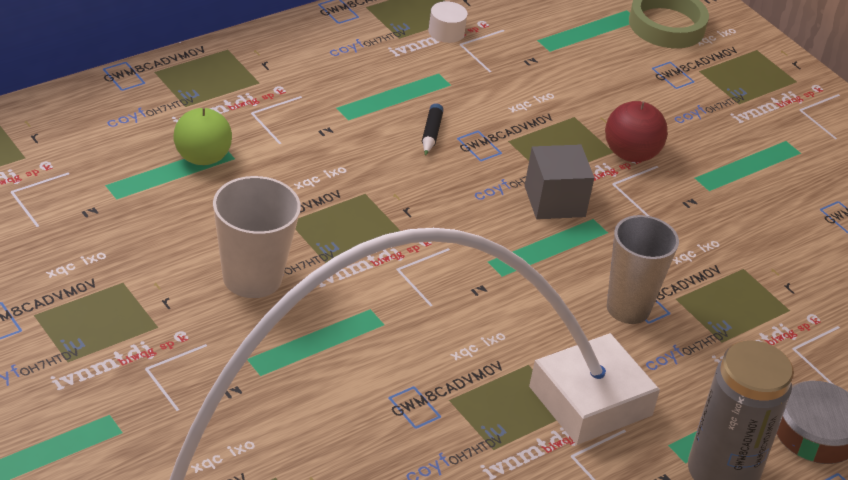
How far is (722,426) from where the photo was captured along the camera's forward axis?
5.369 ft

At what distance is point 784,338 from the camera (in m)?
1.867

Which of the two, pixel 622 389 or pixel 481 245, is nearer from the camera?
pixel 481 245

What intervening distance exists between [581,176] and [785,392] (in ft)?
1.361

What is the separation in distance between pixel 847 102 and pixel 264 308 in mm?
808

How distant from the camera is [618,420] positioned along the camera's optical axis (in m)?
1.733

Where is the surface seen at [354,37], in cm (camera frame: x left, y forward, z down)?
(8.4, 217.9, -24.5)

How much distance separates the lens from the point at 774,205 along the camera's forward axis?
6.651ft

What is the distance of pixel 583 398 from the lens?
171.5 centimetres

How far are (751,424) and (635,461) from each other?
0.141 metres

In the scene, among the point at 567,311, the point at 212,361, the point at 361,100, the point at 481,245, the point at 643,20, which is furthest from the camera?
the point at 643,20

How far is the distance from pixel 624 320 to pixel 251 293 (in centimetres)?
38.4

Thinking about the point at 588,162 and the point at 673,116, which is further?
the point at 673,116

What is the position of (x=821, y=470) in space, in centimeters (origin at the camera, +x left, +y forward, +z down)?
(-38.3, 173.5, 22.2)

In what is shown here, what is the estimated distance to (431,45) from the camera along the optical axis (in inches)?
85.99

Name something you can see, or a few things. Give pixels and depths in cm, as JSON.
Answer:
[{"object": "can", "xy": [816, 422], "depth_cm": 173.3}, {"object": "cup", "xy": [255, 251], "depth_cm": 177.0}]

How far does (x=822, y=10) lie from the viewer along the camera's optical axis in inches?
90.31

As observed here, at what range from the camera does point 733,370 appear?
1609 mm
